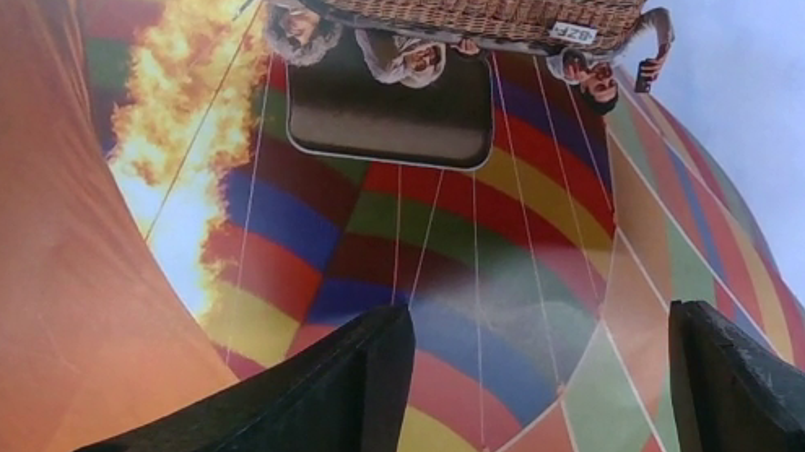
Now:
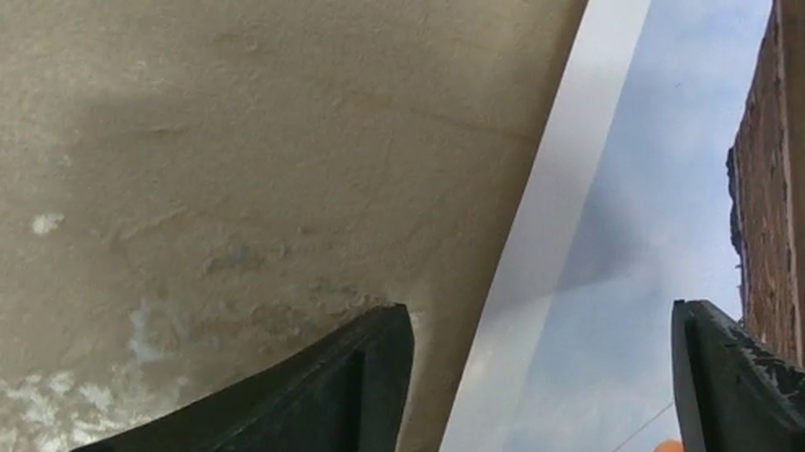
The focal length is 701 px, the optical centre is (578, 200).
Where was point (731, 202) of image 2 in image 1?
out of view
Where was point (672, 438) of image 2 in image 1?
out of view
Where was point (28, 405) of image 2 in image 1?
out of view
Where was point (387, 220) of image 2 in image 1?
out of view
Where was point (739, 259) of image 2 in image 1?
out of view
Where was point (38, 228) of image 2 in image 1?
out of view
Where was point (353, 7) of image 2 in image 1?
out of view
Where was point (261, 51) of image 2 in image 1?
out of view
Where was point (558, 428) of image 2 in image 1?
out of view
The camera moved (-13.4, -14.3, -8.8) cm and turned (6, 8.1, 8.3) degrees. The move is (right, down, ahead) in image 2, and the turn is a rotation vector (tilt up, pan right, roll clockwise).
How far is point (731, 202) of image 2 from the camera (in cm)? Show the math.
In image 1: out of view, so can't triangulate
Depth by eye ~ 17.7 cm
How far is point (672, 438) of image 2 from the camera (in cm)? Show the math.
In image 1: out of view, so can't triangulate
Depth by eye ~ 18.4 cm
